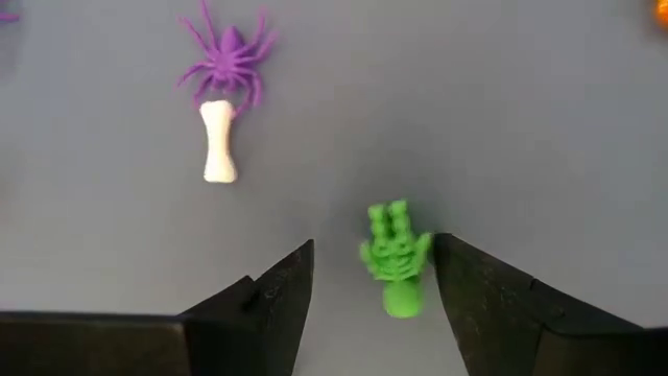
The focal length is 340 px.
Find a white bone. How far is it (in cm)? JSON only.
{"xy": [218, 141], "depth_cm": 10.3}
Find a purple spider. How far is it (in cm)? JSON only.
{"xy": [227, 54], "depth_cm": 9.9}
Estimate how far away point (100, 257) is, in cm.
11.9
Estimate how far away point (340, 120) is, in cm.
10.4
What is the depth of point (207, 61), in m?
0.102
